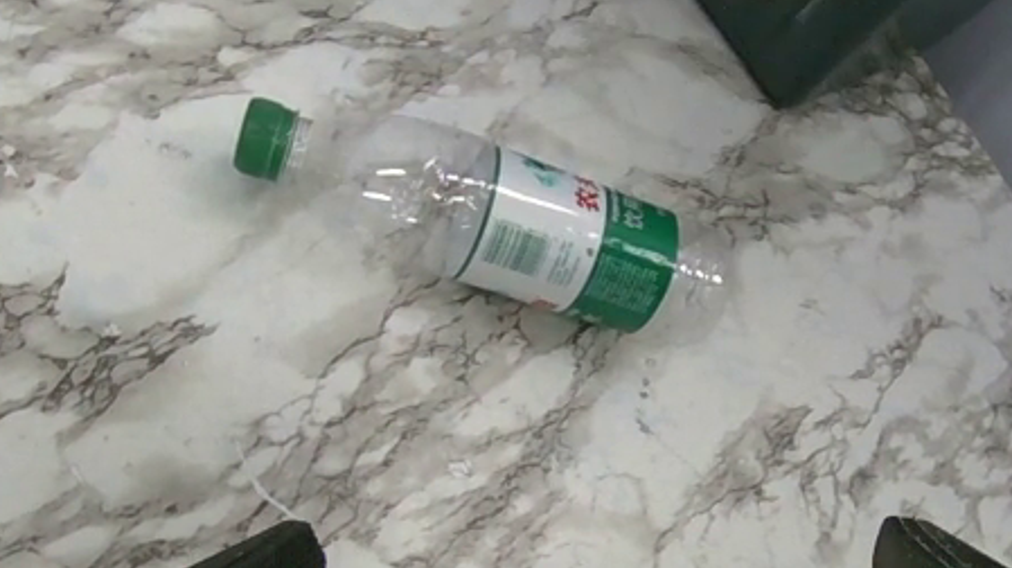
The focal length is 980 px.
Q: If the image were rotated by two quarter turns, would the green cap at 264,140 sit on the left or right?
A: right
Q: To touch the green cap at 264,140 and then the bottle at 490,219, should the gripper travel to the left or right?
A: right
